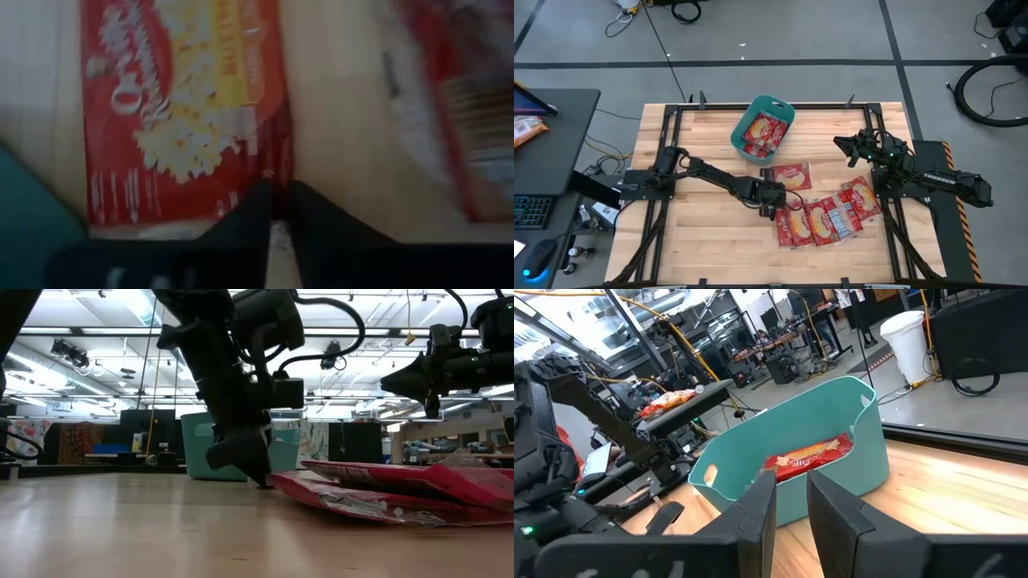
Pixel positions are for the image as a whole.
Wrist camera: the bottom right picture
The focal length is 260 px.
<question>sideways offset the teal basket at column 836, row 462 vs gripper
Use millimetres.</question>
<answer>I'd say 71mm to the right.</answer>
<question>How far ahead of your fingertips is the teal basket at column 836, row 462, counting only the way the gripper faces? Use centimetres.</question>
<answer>Estimated 19.1cm.</answer>
